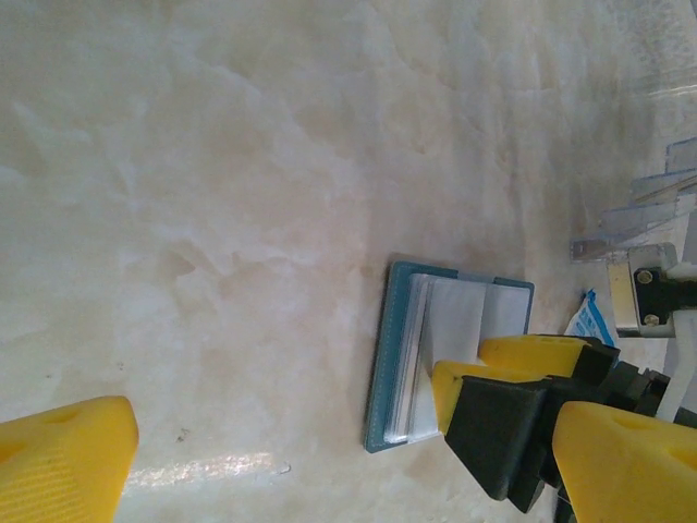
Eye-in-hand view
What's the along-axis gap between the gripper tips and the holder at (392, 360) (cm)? 11.6 cm
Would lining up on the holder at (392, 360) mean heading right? yes
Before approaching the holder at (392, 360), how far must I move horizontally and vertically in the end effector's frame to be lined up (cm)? right 2.6 cm and down 7.6 cm
